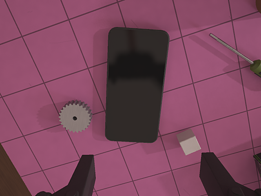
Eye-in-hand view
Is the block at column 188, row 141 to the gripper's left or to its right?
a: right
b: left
a
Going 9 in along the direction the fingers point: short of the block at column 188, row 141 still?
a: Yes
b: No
b
